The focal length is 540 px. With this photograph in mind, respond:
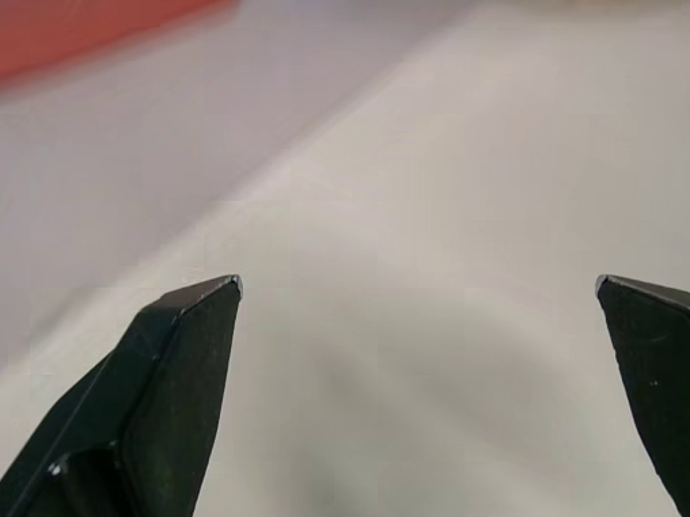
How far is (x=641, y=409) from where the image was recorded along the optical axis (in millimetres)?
85

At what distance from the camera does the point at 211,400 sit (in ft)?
0.284

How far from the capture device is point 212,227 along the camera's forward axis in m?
0.298

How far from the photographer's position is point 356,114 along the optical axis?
0.324 m

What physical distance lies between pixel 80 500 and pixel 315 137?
27.9cm

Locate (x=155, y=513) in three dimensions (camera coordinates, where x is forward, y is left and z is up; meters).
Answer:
(0.066, 0.023, -0.031)

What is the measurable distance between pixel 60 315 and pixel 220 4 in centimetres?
26.6

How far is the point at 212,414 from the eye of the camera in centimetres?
8.6

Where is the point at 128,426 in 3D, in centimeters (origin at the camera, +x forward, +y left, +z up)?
(6.1, 2.4, -1.9)

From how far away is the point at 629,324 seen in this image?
0.089m

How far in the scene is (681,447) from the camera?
2.91 inches

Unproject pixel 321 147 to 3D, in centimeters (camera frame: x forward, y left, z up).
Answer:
(31.4, 1.3, 6.4)

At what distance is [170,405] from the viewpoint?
0.231ft

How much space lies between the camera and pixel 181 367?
74 millimetres

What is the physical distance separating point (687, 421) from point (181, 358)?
0.234 feet

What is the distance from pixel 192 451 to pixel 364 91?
0.293 metres

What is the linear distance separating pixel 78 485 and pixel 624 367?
8.4 centimetres
